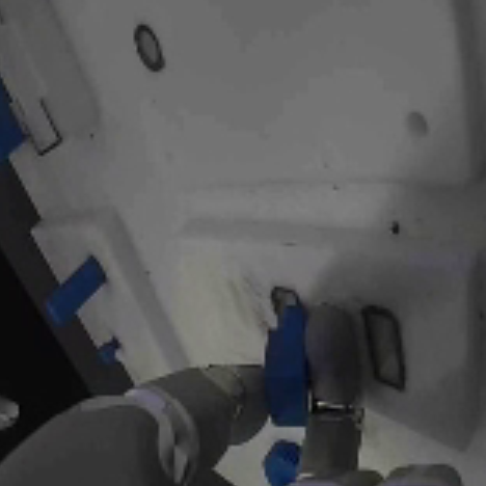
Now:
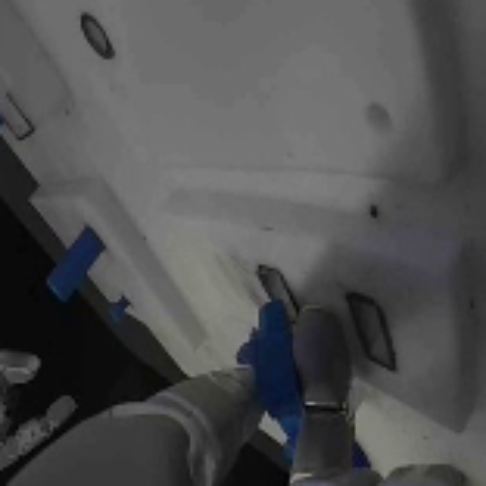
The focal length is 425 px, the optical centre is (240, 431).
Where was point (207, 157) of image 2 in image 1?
[239, 173]
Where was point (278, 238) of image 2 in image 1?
[299, 253]
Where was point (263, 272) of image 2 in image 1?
[277, 294]
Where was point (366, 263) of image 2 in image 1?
[384, 272]
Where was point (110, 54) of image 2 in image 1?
[159, 67]
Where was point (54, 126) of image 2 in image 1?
[75, 149]
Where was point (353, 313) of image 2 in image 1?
[367, 327]
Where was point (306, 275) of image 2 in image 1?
[323, 294]
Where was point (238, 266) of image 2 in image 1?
[250, 290]
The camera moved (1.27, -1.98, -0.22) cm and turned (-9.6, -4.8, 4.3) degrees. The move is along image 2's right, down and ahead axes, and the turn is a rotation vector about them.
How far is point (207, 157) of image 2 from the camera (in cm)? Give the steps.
Match in image 1: (239, 173)
Lens distortion: too large to triangulate
Depth by eye ≈ 10.7 cm
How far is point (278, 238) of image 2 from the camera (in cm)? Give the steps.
Match in image 1: (299, 253)
Lens distortion: too large to triangulate
Depth by eye ≈ 11.1 cm
